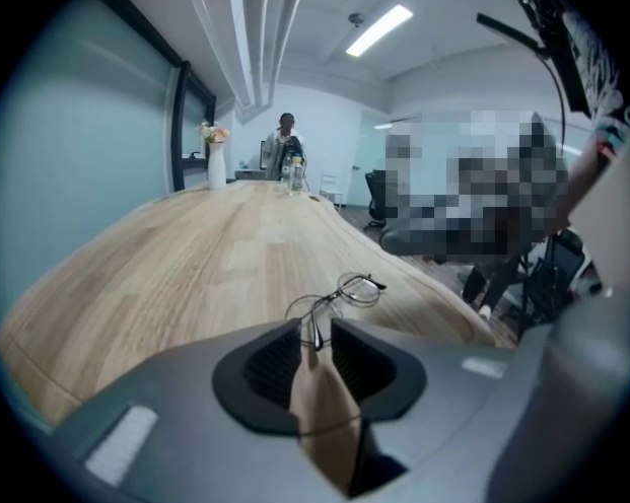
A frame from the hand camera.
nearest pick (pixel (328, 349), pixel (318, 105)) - Pixel (328, 349)
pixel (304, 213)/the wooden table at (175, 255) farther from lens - Pixel (304, 213)
